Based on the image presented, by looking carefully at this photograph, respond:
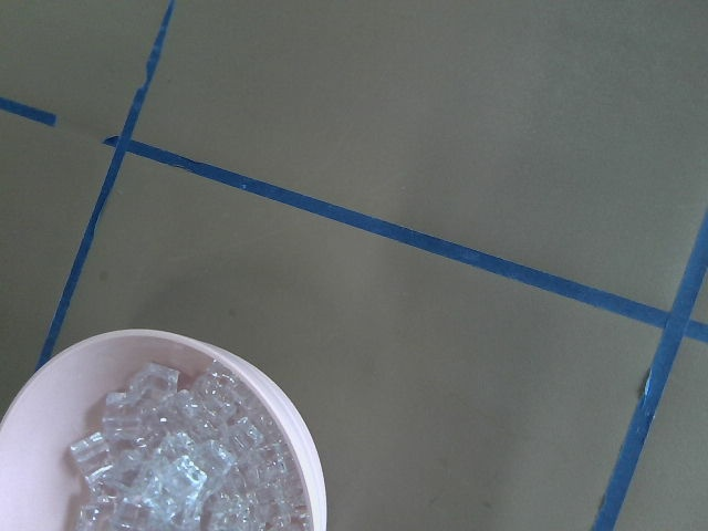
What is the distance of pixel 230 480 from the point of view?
0.30m

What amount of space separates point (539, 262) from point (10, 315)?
0.41 meters

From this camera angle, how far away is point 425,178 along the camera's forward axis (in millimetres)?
338

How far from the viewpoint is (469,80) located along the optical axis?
0.34 m

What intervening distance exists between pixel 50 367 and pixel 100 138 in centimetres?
20.3

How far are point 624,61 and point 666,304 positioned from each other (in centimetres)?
15.0

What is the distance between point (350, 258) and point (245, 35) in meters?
0.19

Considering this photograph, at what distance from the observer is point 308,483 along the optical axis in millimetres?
241

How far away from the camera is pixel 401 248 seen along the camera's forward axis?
1.107 ft

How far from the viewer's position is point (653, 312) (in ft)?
0.97

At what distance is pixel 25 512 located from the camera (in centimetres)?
30.6

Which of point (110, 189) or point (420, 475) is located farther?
point (110, 189)

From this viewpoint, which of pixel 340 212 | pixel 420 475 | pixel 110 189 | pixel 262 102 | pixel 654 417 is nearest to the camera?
pixel 654 417

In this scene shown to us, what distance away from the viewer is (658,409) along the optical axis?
0.29 metres

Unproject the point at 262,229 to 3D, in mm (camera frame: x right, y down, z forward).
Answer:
(-66, -24, 364)

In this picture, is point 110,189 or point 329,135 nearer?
point 329,135

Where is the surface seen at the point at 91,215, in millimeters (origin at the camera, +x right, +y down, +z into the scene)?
(-208, -38, 403)

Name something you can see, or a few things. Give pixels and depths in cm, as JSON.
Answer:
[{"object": "ice", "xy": [178, 477], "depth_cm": 29.0}]
